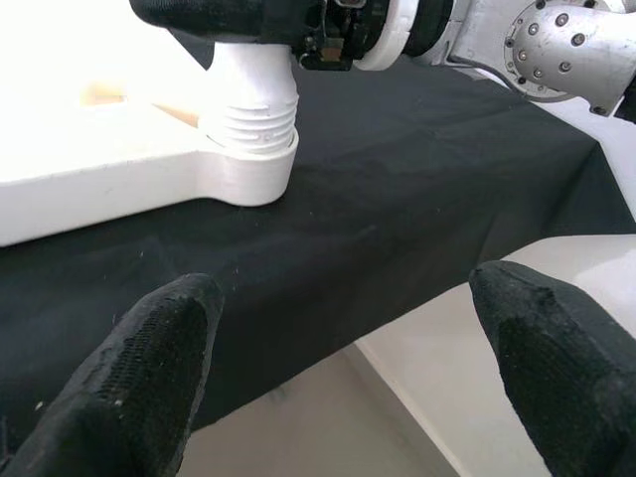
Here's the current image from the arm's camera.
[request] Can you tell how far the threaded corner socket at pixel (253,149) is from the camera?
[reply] ~22.5 cm
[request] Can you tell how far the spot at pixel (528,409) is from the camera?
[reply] ~7.6 cm
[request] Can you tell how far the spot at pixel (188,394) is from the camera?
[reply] ~7.7 cm
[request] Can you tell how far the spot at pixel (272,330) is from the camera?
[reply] ~23.8 cm
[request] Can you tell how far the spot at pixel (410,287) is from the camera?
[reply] ~32.0 cm
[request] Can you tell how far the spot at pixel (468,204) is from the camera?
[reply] ~32.6 cm
